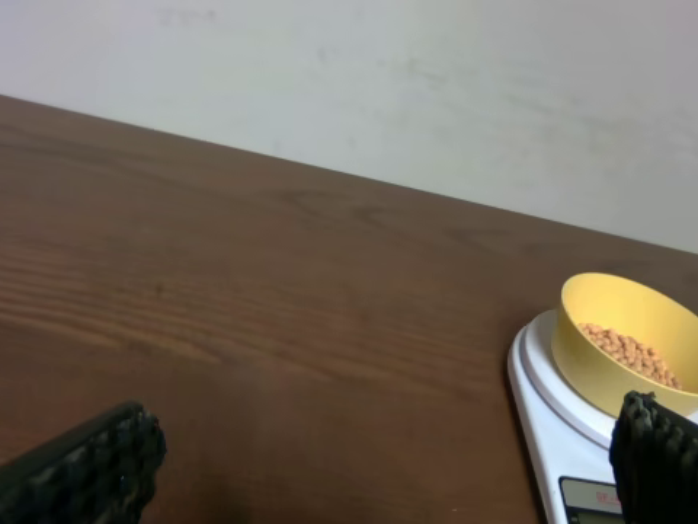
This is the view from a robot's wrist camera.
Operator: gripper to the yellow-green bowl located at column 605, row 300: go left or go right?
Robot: I'm going with right.
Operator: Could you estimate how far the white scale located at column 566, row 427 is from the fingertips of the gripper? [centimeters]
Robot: Roughly 24.8 centimeters.
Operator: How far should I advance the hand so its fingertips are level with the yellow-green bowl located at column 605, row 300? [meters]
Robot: It's 0.249 meters.
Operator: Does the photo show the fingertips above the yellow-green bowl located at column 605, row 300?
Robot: No.
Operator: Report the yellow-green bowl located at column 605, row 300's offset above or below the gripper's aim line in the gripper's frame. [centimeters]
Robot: It's 11.8 centimeters down in the gripper's frame.
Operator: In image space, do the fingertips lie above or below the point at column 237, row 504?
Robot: In the picture, the fingertips are above the point at column 237, row 504.
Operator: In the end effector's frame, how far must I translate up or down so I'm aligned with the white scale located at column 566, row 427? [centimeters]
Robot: Move the gripper 15.7 centimeters down.
